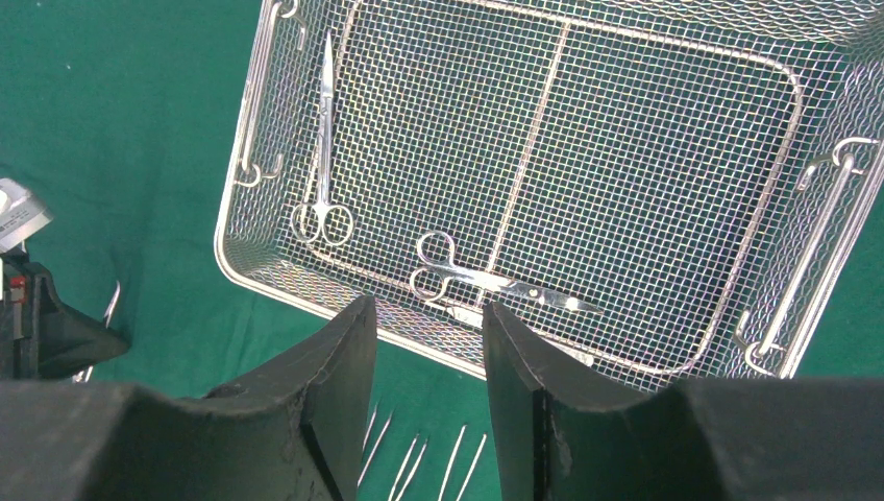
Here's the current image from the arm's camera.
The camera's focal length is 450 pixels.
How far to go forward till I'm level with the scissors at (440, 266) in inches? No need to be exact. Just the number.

5

